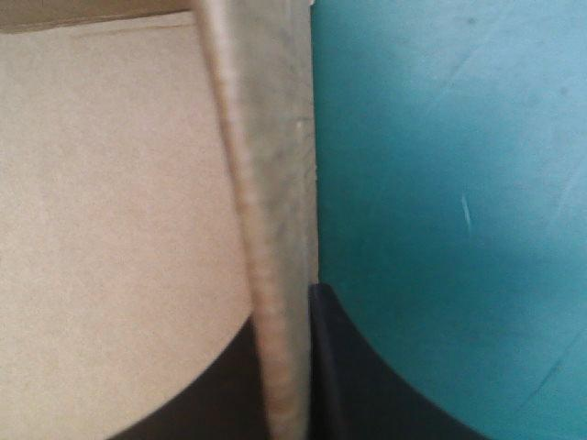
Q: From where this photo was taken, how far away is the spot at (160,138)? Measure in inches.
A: Roughly 6.4 inches.
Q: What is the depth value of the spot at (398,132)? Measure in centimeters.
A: Roughly 14.2 centimeters.
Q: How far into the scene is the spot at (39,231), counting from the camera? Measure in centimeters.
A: Roughly 18.2 centimeters.
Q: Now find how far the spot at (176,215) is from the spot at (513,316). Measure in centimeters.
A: Roughly 11.7 centimeters.
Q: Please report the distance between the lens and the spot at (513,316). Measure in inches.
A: Roughly 5.5 inches.
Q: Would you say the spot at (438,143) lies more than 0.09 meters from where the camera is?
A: Yes.
